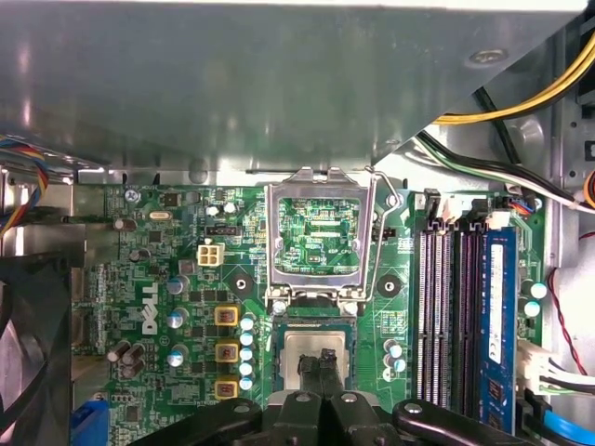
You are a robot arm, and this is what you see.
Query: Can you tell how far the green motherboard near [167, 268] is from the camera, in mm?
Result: 187 mm
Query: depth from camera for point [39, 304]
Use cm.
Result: 12.4 cm
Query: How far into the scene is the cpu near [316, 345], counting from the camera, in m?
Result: 0.182 m
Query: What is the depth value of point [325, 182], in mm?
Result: 161 mm
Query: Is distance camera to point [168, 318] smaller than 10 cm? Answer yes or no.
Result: no
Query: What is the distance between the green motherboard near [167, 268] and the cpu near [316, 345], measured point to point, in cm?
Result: 8.4 cm
